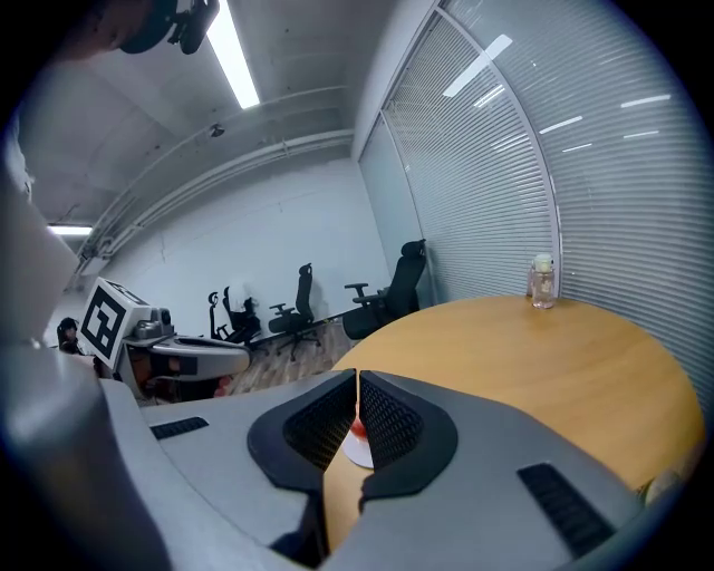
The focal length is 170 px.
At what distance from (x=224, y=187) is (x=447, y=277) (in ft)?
11.66

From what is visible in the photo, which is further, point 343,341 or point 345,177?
point 345,177

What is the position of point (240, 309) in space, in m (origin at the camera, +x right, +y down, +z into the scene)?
(-1.889, 0.394, 2.364)

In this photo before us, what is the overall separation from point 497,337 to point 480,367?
0.14 m

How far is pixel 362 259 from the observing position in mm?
2621

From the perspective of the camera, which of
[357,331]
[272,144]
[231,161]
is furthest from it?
[272,144]

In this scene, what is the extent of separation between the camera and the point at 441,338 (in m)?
0.49

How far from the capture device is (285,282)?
252.1cm

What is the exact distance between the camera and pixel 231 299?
2336mm

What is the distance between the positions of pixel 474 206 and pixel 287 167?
2.81 metres

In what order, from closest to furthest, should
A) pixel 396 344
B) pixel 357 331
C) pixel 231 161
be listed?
pixel 396 344 → pixel 357 331 → pixel 231 161

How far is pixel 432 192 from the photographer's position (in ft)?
3.77

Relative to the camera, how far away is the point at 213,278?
232.8 cm

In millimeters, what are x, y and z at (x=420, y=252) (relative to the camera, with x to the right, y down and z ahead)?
(518, -273, 1366)

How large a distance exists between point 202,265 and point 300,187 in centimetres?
214.2

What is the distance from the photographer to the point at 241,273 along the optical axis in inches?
94.53

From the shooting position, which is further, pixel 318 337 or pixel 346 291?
pixel 346 291

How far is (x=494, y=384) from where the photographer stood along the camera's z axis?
0.27m

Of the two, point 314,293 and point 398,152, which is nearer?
point 398,152

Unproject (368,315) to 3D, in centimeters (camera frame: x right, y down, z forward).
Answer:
(9.3, 28.0, 154.2)

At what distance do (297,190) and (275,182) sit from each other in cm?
42.1

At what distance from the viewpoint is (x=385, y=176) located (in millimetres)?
1750

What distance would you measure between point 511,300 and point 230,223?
3.41 metres
